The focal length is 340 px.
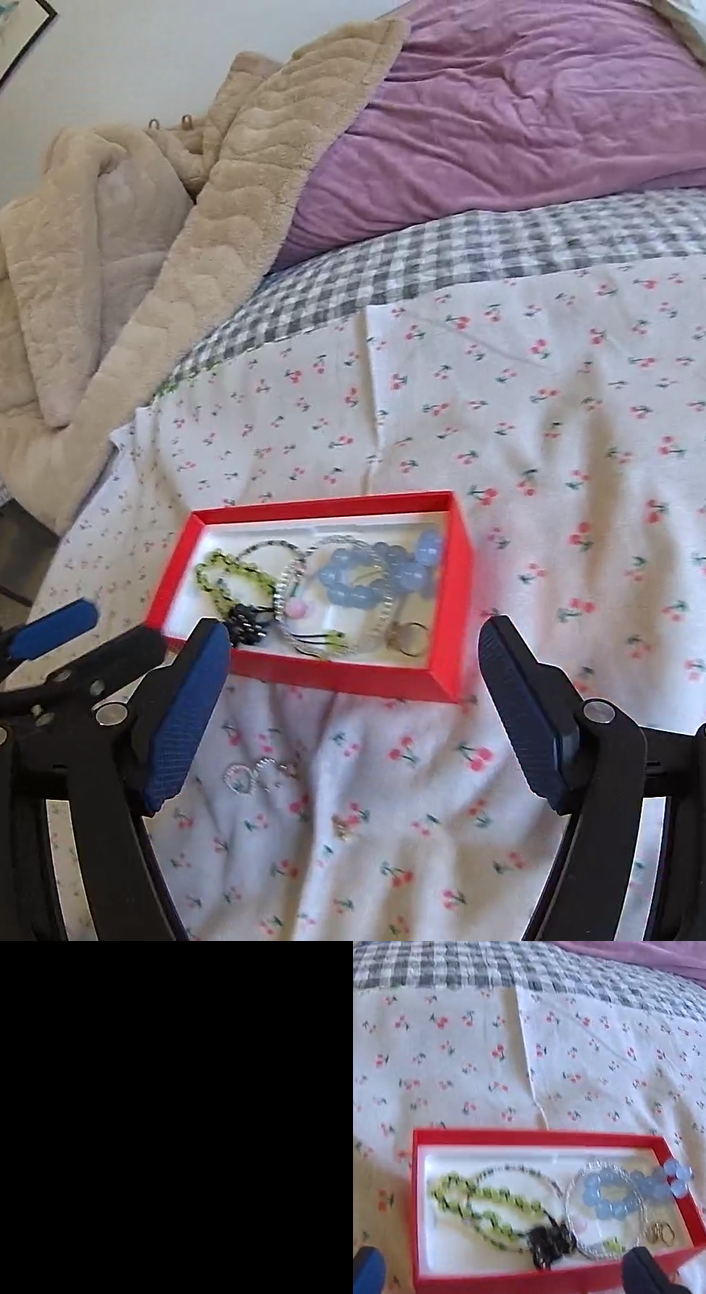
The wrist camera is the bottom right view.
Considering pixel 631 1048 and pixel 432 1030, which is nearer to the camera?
pixel 432 1030

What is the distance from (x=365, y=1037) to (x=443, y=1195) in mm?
203

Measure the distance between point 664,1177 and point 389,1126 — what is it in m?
0.207

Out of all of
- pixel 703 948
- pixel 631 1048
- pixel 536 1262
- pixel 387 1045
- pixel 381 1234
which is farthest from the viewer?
pixel 703 948

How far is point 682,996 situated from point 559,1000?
10.77 inches

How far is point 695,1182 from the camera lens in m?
0.291

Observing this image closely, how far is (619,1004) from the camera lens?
416mm

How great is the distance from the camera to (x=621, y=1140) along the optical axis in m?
0.238

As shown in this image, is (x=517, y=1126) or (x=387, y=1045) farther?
(x=387, y=1045)

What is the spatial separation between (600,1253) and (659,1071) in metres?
0.257

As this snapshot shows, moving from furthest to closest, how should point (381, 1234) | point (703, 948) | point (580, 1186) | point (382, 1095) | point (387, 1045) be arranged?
point (703, 948) → point (387, 1045) → point (382, 1095) → point (580, 1186) → point (381, 1234)

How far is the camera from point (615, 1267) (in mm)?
168

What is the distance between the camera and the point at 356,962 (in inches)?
14.24

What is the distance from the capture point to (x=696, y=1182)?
290 mm

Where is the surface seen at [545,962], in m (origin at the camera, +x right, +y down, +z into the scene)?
(0.026, -0.216, 0.442)

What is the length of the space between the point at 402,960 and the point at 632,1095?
0.310 m

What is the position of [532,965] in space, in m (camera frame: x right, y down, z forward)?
(0.007, -0.199, 0.418)

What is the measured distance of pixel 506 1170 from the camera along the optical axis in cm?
21.3

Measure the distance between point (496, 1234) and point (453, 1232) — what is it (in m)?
0.023

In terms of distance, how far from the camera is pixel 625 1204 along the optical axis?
0.703ft

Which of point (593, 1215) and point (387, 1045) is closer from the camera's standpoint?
point (593, 1215)

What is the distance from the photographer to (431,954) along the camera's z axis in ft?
1.290

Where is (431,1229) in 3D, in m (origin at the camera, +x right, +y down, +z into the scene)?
(-0.052, 0.058, 0.168)
